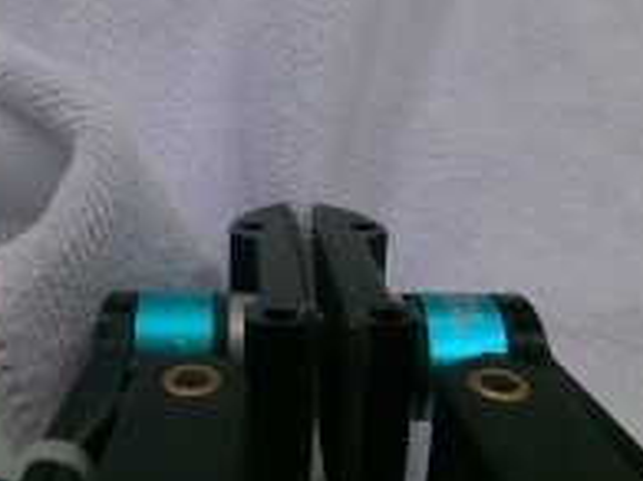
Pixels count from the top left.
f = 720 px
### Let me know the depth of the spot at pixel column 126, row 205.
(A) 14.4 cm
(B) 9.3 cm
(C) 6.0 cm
B

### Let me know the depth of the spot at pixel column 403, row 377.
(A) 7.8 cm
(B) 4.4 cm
A

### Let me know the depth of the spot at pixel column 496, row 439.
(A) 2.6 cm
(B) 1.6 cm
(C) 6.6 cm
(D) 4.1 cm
C

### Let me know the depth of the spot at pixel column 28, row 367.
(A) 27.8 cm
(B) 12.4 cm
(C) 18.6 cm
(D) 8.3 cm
D

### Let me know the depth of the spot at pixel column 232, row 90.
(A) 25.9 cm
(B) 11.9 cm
B

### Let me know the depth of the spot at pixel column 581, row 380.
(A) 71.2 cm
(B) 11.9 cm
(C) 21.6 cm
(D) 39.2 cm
B

